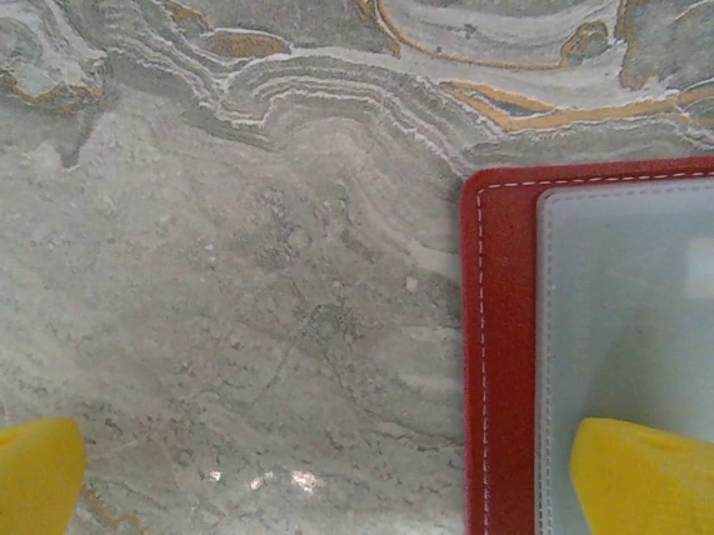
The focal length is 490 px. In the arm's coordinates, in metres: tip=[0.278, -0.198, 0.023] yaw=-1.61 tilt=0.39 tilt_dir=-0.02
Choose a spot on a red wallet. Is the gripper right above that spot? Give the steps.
Red wallet: pixel (498, 198)
Going straight down, the gripper lands at: (327, 428)
Gap right in the picture ≈ 0.032 m
Gap up in the picture ≈ 0.046 m
Picture right, in the arm's axes = (cos(yaw), sin(yaw)) = (cos(-1.61), sin(-1.61)) = (-0.039, -0.999)
Picture up, in the arm's axes = (-sin(yaw), cos(yaw)) = (0.999, -0.039)
Move = gap right × picture right + gap up × picture up = 0.032 × (-0.039, -0.999) + 0.046 × (0.999, -0.039) = (0.045, -0.034) m
Target = tip + move = (0.278, -0.198) + (0.045, -0.034) = (0.323, -0.232) m
Length of the move = √(0.045² + (-0.034)²) = 0.056 m
Lined up (within 0.02 m)? 0.056 ≥ 0.02, so no
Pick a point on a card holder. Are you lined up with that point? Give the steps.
Card holder: pixel (627, 249)
Going straight down, the gripper lands at: (327, 428)
Gap right in the picture ≈ 0.057 m
Gap up in the picture ≈ 0.036 m
Picture right, in the arm's axes = (cos(yaw), sin(yaw)) = (cos(-1.61), sin(-1.61)) = (-0.039, -0.999)
Picture up, in the arm's axes = (-sin(yaw), cos(yaw)) = (0.999, -0.039)
Move = gap right × picture right + gap up × picture up = 0.057 × (-0.039, -0.999) + 0.036 × (0.999, -0.039) = (0.034, -0.058) m
Target = tip + move = (0.278, -0.198) + (0.034, -0.058) = (0.312, -0.256) m
Length of the move = √(0.034² + (-0.058)²) = 0.067 m
Lined up (within 0.02 m)? 0.067 ≥ 0.02, so no
